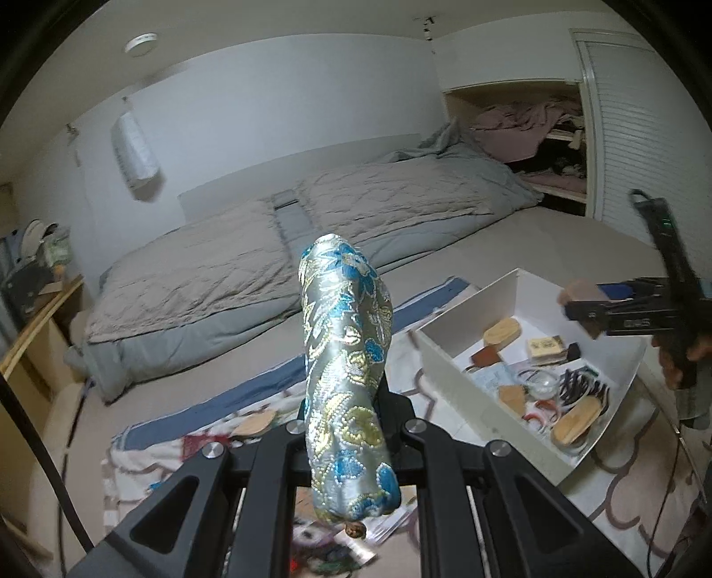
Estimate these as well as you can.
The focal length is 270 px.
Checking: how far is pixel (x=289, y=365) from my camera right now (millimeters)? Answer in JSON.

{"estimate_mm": 531}

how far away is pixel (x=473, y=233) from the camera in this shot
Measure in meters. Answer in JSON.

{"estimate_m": 0.894}

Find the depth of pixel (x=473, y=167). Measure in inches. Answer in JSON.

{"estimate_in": 40.4}

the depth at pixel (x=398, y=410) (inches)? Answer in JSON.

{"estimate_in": 3.6}

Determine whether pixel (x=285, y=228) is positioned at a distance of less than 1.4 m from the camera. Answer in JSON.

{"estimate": true}

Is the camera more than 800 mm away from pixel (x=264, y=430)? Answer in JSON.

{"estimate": false}

